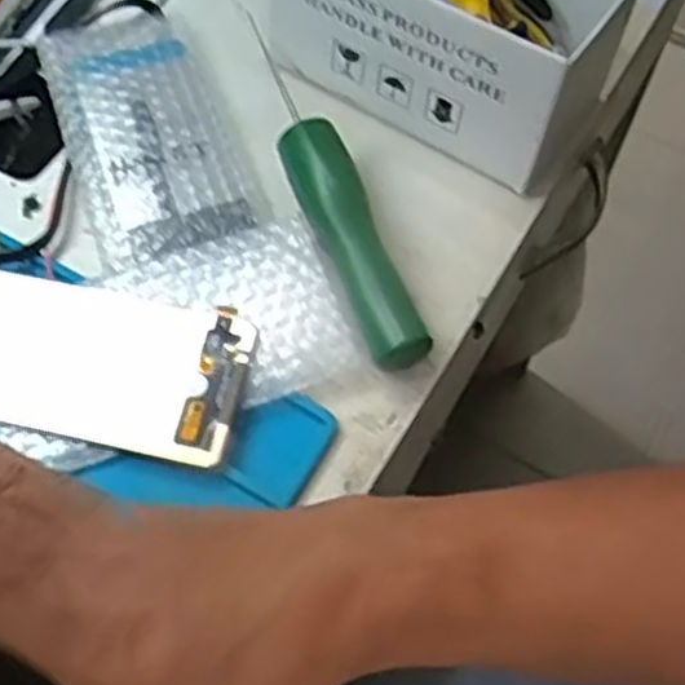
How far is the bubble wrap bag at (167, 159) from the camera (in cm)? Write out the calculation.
Endpoints: (111, 20), (188, 248)
Physical size ≈ 13.3 cm
Size in pixels = √((188 − 111)² + (248 − 20)²) = 241 px
Focal length ≈ 950 px
Depth = focal length × physical size ÷ size in pixels = 950 × 13.3 ÷ 241 = 52.4 cm
